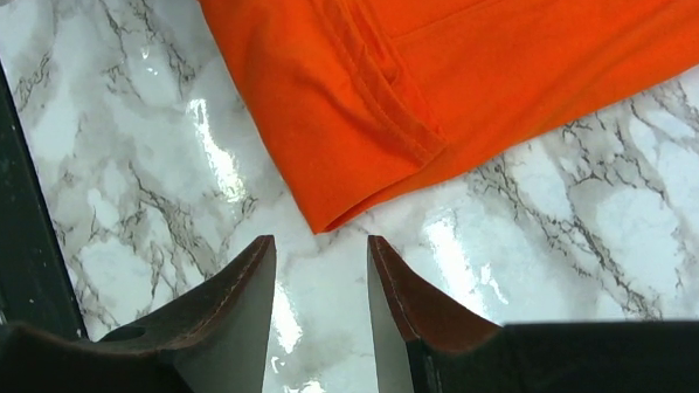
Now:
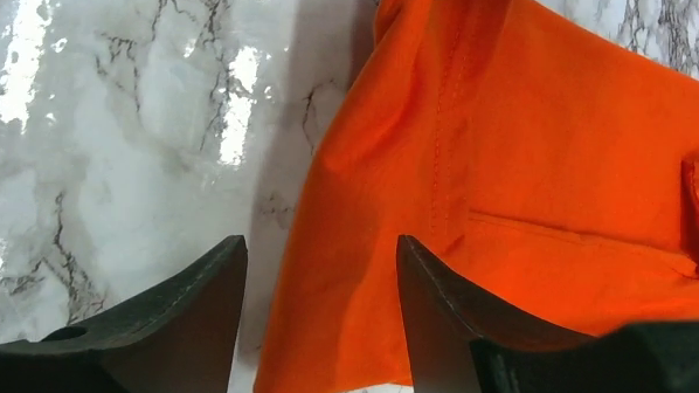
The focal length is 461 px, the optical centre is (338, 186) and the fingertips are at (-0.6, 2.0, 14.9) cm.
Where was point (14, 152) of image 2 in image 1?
[100, 155]
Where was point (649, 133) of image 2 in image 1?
out of view
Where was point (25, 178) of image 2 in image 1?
[110, 164]
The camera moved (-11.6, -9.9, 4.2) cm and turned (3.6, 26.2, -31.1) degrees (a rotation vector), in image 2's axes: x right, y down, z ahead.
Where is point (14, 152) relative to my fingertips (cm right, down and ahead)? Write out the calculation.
In image 1: (100, 155)
Lens distortion: small
Without the rotation = (100, 155) rotated by (-3.6, -26.2, 31.1) degrees = (-184, -66)
Disparity in y = -66 - 152 = -218 px
Pixels from centre = -66 - 186 = -252 px
Depth = (focal length * move down - pixels from centre * move ahead) / disparity = (461 * (-9.9) - (-252) * 4.2) / (-218) = (-4563.9 - (-1058.4)) / (-218) = -3505.5 / (-218) = 16.1 cm
Right of the camera ≈ -11.5 cm
Down from the camera ≈ -1.2 cm
From the fingertips = (right, down, depth) - fingertips = (-11.5, -1.2, 16.1) - (-0.6, 2.0, 14.9) = (-10.9, -3.2, 1.2) cm
Between the fingers? no
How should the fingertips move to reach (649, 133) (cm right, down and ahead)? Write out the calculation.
In image 1: out of view, so can't triangulate
Depth ≈ 28.7 cm
Right of the camera ≈ 19.6 cm
Down from the camera ≈ -3.3 cm
From the fingertips = (right, down, depth) - fingertips = (19.6, -3.3, 28.7) - (-0.6, 2.0, 14.9) = (20.2, -5.3, 13.8) cm
Between the fingers? no
